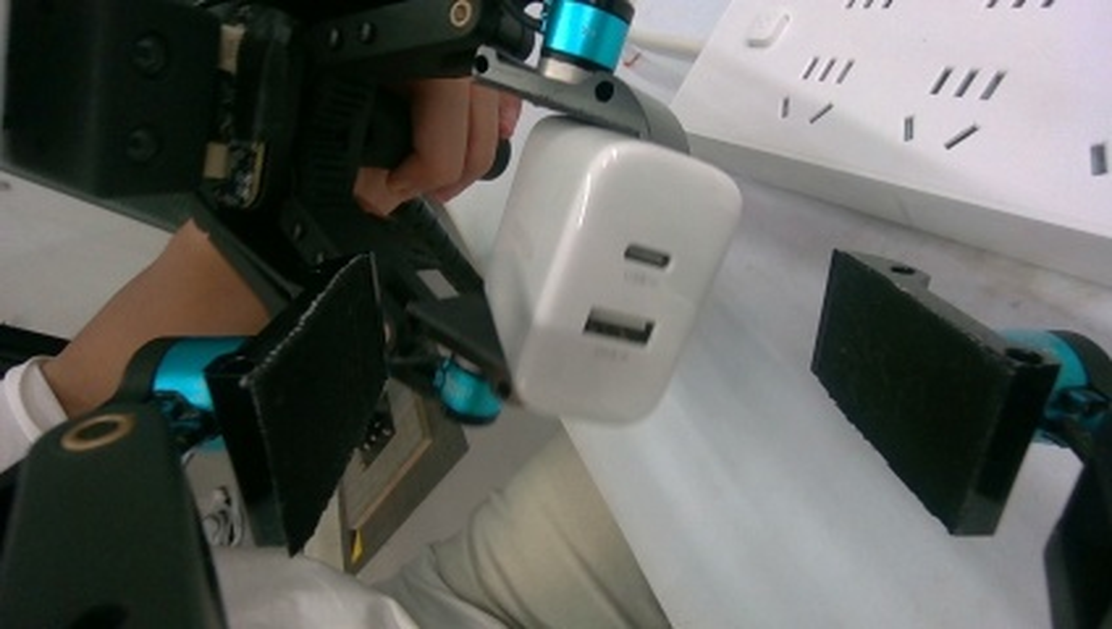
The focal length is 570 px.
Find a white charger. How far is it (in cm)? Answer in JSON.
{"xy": [622, 210], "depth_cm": 8.7}
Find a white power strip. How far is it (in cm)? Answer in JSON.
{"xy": [916, 111], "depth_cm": 15.4}
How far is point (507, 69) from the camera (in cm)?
10.9
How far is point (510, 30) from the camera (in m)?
0.115
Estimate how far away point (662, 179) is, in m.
0.085
